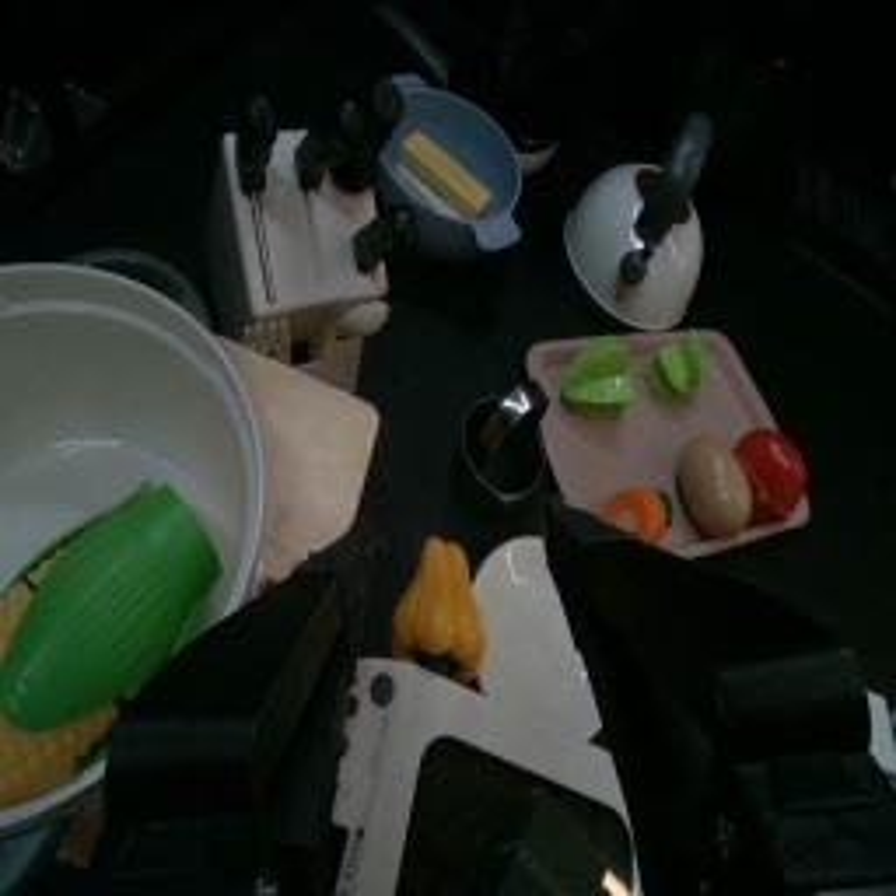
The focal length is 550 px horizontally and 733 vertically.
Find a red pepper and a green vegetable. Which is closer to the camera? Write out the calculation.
Red pepper: pixel (771, 470), depth ≈ 39.9 cm
Green vegetable: pixel (99, 596), depth ≈ 20.1 cm
Compare the depths: 20.1 < 39.9
Closer to the camera: green vegetable
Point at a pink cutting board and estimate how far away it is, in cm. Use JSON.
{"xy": [561, 449], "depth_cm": 40.3}
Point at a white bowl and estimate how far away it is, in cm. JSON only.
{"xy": [106, 456], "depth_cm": 26.9}
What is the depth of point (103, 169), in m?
0.393
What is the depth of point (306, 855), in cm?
9.9
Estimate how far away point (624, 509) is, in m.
0.367
